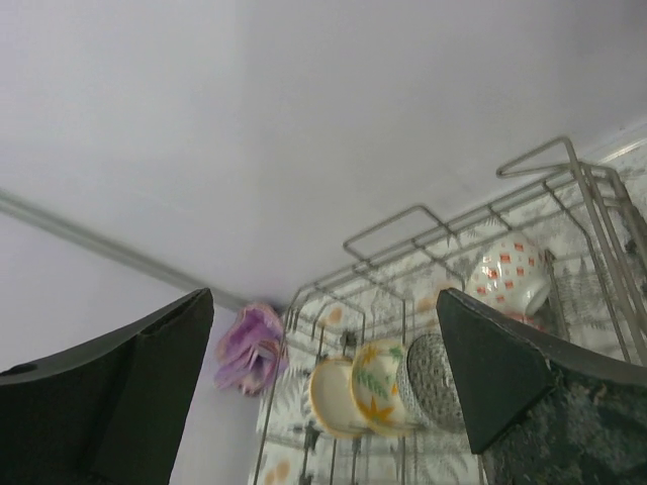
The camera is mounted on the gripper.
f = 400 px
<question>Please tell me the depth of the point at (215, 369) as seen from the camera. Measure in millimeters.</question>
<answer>897 mm</answer>
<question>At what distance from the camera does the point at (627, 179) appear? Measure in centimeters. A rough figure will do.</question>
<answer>51 cm</answer>
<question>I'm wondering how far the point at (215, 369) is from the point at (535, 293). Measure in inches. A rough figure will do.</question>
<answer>28 in</answer>
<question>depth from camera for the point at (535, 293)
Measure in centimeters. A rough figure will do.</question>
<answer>43 cm</answer>
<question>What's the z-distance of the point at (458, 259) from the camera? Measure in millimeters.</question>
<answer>650 mm</answer>
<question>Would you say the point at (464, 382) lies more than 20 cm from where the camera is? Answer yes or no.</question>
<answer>no</answer>
